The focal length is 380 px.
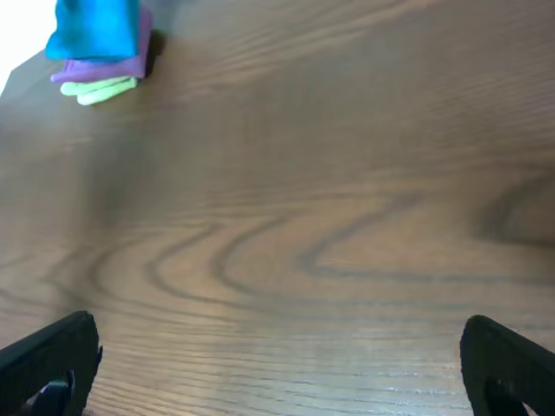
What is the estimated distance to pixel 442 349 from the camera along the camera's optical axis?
0.238m

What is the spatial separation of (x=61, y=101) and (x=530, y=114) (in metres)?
0.761

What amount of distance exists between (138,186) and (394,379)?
0.372 metres

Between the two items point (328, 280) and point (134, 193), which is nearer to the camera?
point (328, 280)

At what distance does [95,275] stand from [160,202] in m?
0.127

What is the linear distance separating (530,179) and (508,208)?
0.023 m

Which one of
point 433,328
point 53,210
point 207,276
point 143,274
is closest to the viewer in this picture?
point 433,328

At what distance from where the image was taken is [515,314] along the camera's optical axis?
0.224 meters

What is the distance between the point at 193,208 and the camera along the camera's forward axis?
40.8 cm

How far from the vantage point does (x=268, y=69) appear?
1.377ft

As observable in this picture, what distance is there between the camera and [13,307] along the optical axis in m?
0.545

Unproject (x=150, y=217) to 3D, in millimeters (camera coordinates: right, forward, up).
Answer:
(-150, 442, -12)

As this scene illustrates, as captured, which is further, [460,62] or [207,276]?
[207,276]

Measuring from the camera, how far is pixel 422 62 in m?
0.318

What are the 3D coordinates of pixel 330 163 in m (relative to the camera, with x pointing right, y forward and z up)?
(0.047, 0.333, 0.039)

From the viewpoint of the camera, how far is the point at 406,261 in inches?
10.59

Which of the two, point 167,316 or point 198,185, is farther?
point 198,185

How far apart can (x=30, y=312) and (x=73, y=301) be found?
99 mm

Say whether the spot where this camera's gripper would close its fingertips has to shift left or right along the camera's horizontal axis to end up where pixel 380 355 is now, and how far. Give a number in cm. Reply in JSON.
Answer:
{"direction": "right", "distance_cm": 7.1}

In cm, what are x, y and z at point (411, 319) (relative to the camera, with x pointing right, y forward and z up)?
(9.0, 25.4, -7.6)

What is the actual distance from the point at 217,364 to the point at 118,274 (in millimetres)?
188

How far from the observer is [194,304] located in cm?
36.0

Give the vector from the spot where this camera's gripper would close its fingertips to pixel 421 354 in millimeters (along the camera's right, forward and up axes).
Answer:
(94, 149, -61)

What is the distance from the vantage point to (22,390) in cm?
6.8

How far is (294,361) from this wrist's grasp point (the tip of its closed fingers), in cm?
21.1

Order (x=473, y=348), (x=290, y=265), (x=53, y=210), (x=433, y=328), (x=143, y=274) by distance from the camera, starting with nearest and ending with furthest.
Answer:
(x=473, y=348)
(x=433, y=328)
(x=290, y=265)
(x=143, y=274)
(x=53, y=210)

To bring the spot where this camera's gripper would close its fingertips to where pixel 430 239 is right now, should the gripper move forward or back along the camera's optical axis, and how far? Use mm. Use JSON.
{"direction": "forward", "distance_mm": 170}
